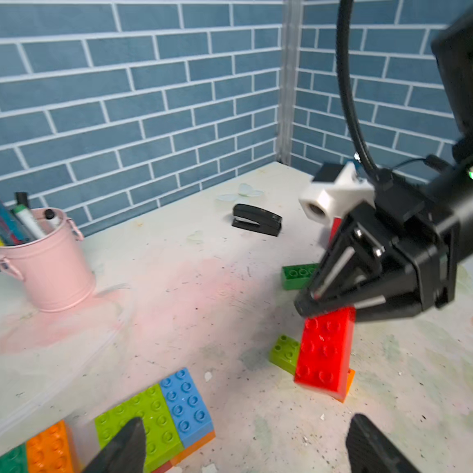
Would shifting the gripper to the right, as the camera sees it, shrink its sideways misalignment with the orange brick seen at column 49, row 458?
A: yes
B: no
B
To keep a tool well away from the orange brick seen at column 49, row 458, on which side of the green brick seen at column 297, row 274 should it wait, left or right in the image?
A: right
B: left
A
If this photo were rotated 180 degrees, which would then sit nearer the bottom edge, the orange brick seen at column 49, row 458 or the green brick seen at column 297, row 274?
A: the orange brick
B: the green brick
B
